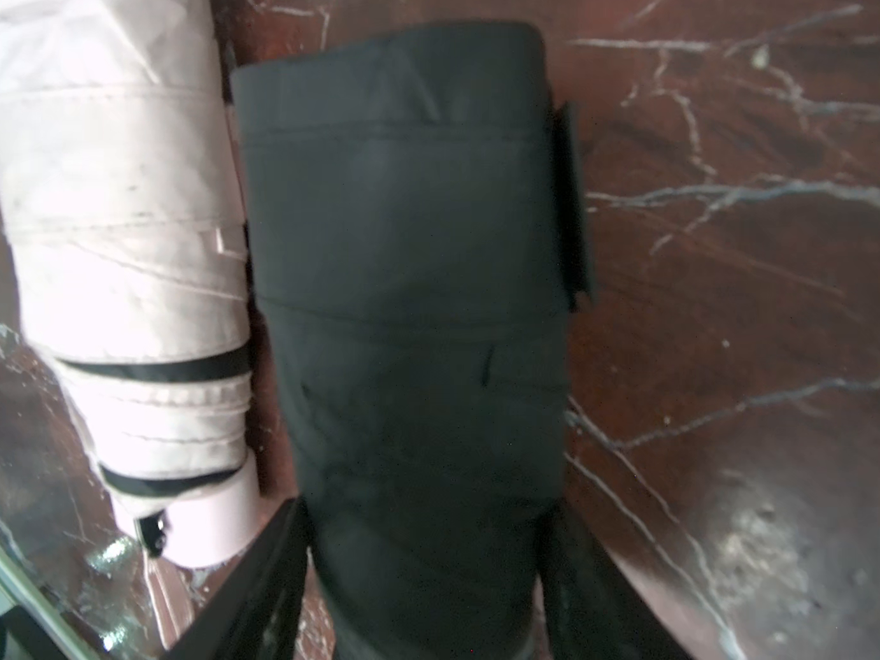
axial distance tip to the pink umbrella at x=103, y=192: 2.9 centimetres.
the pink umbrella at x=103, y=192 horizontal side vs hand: Left.
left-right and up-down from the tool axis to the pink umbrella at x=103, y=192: Left 7.1 centimetres, up 6.0 centimetres.
